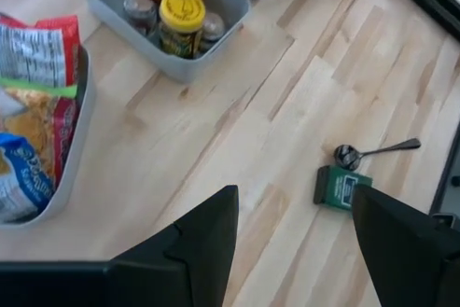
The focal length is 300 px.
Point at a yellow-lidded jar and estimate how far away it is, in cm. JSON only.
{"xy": [183, 11], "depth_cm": 33.7}
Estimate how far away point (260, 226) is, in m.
0.42
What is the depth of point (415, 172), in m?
0.54
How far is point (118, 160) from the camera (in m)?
0.38
